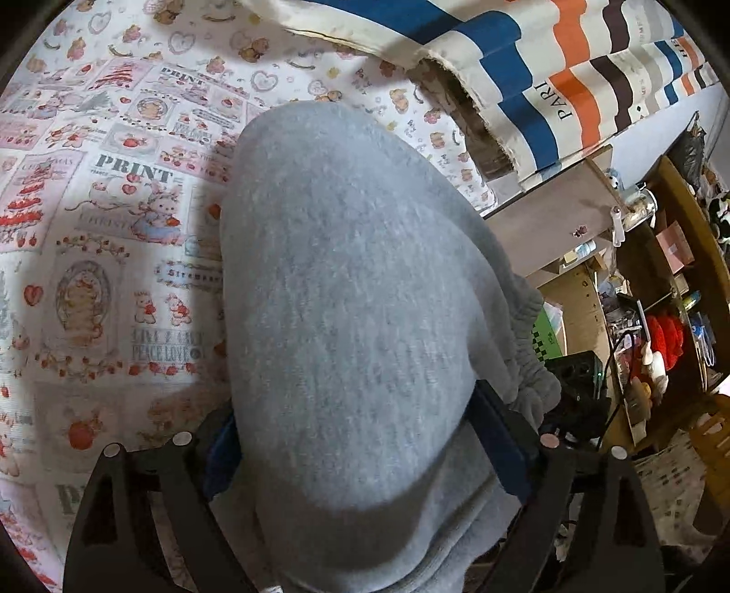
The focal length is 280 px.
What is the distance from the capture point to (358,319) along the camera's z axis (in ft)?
0.24

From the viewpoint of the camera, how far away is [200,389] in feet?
0.33

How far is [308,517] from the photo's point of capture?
0.200 feet

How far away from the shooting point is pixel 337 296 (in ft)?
0.25

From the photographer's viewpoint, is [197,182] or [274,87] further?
[274,87]

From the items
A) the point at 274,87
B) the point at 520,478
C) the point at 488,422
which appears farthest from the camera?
the point at 274,87

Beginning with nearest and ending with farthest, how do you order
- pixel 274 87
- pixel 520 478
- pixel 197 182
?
pixel 520 478 < pixel 197 182 < pixel 274 87

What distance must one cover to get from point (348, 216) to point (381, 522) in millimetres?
93

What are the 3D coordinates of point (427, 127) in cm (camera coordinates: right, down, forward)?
(10.5, -29.6, 39.3)

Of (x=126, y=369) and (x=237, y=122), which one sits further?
(x=237, y=122)

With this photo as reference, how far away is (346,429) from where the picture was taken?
0.07 metres

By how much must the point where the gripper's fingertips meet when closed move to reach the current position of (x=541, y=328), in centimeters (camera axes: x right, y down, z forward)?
(42.3, 2.2, 44.1)

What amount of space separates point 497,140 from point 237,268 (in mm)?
547

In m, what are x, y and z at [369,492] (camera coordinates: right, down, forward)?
(0.001, 0.050, 0.063)

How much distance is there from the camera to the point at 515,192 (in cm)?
66.3

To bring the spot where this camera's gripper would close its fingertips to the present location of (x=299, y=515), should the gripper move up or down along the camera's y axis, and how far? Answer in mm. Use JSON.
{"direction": "down", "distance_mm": 25}

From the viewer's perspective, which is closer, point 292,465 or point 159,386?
point 292,465

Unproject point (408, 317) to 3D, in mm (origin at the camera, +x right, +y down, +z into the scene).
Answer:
(13, 4, 79)

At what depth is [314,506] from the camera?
2.41 inches

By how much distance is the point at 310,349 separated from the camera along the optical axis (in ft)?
0.23

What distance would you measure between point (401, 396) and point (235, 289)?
0.06m

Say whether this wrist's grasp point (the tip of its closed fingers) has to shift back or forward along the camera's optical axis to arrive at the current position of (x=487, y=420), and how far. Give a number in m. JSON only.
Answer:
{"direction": "back", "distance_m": 0.045}

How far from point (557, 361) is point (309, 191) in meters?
0.39

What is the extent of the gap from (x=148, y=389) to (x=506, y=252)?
30.61 inches

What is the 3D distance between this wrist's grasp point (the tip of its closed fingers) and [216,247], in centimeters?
10.4

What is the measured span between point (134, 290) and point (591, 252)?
1054 millimetres

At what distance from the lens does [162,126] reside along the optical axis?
0.422ft
